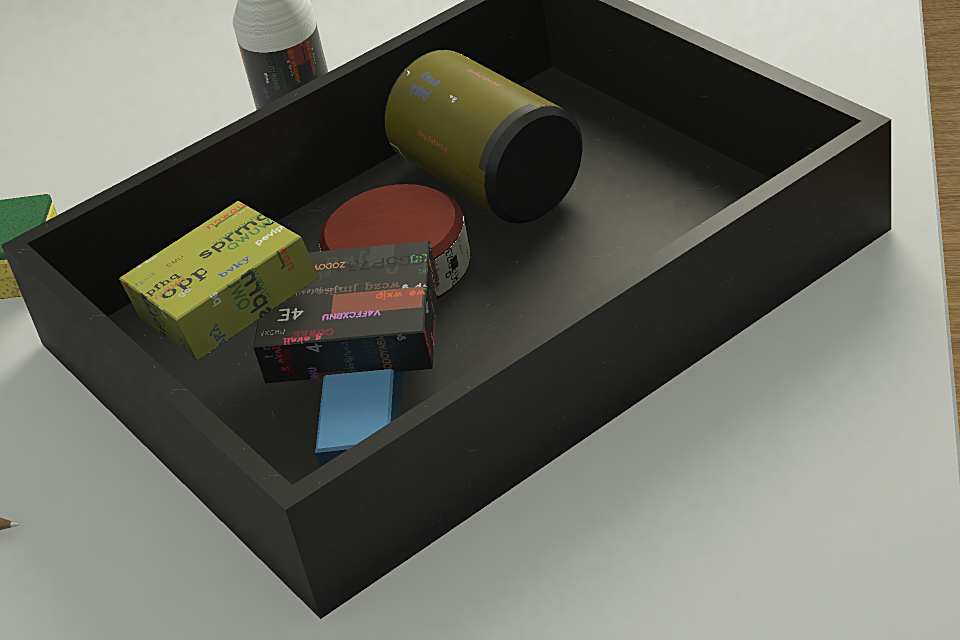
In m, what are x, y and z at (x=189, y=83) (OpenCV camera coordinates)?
(-0.208, -0.169, 1.231)

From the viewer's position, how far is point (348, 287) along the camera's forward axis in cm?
92.3

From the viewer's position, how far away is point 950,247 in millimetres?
2145

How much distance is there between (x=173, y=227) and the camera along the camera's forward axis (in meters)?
1.028

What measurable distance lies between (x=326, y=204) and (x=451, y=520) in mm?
301

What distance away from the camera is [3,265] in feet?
3.423

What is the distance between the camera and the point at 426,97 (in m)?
1.033

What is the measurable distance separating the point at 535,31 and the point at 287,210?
0.210 metres

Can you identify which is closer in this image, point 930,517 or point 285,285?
point 930,517

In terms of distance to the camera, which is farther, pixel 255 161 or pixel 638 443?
pixel 255 161

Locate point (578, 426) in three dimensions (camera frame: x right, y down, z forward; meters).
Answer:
(0.050, 0.054, 0.879)

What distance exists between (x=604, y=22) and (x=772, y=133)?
0.482 feet

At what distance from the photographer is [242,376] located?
0.964 meters

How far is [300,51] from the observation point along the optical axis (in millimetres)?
1099

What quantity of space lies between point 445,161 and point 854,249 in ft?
0.798

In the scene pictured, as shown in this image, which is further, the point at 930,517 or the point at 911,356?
the point at 911,356

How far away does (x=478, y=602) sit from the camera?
0.813 m
